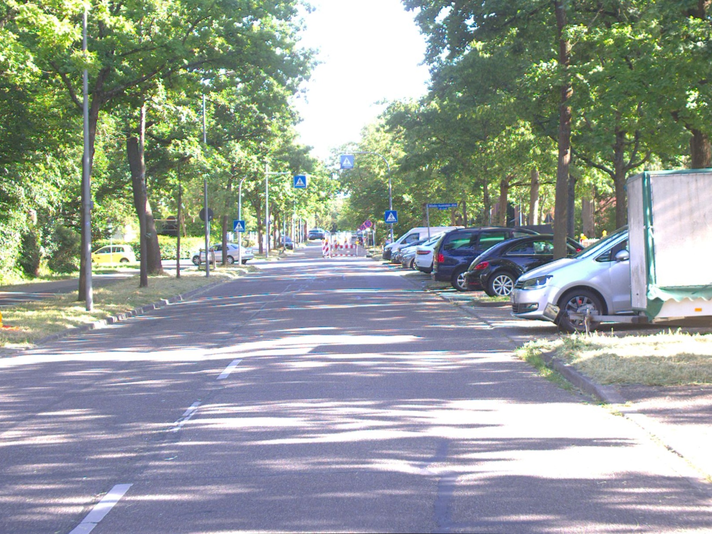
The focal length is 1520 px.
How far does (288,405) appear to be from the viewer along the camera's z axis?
14.2 metres

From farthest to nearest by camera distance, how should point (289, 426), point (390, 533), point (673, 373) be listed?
point (673, 373), point (289, 426), point (390, 533)

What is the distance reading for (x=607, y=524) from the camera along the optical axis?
828 centimetres

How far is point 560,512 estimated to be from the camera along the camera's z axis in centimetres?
870

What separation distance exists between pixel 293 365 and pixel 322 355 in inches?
62.3

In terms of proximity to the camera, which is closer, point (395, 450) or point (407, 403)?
point (395, 450)

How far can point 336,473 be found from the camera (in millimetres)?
10140

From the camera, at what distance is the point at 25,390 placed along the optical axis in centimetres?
1741

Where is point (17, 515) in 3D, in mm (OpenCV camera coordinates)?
(-2003, 1456, 9037)

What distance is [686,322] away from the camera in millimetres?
20181

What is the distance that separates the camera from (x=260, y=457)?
1096 centimetres

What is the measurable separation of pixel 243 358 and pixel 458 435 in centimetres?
927

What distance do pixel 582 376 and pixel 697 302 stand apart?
443 cm

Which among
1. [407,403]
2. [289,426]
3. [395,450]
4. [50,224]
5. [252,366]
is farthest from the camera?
[50,224]

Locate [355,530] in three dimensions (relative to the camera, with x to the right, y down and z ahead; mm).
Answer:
(-4, 1382, 8063)

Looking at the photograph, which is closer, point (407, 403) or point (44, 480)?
point (44, 480)

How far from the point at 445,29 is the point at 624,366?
16445 millimetres

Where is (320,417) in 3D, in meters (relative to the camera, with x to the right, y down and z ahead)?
(-0.31, 1.30, 13.32)

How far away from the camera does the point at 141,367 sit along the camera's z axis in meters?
20.2

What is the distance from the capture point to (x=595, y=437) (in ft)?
38.9

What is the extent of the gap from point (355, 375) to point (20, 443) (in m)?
5.54

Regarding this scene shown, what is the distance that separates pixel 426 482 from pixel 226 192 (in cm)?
6540

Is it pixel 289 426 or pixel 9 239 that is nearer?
pixel 289 426
